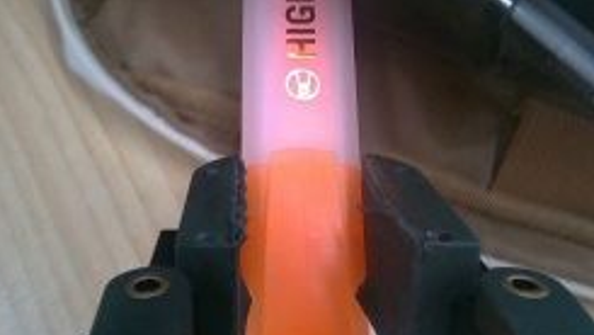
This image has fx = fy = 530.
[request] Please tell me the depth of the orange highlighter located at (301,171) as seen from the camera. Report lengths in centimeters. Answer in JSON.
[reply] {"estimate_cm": 8.8}
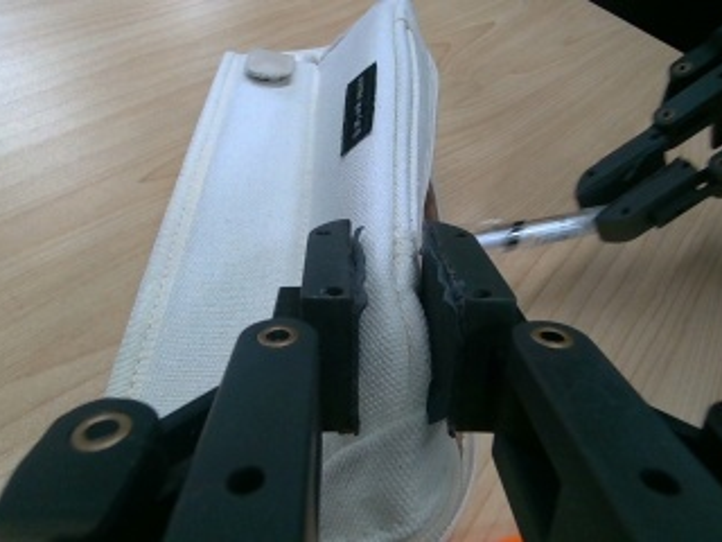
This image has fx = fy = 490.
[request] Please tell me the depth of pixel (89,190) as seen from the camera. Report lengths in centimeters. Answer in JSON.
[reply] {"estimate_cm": 21.4}
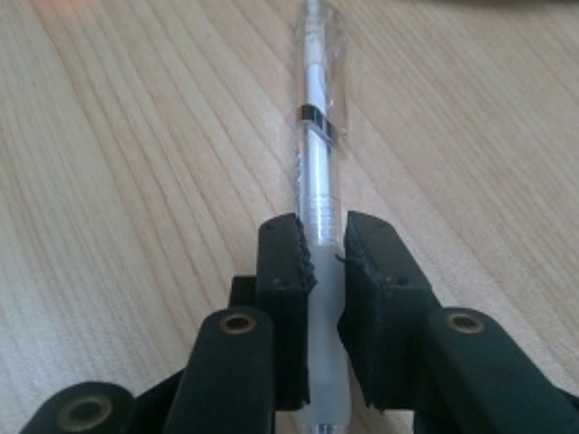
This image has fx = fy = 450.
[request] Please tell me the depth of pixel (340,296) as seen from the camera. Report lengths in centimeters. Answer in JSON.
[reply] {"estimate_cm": 9.3}
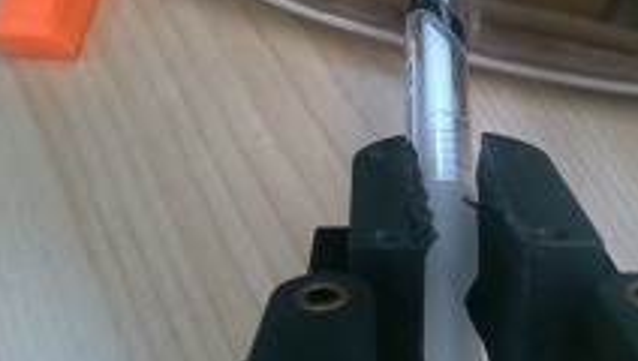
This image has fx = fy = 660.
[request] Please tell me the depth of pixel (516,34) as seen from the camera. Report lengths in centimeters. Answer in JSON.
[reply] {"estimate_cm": 16.0}
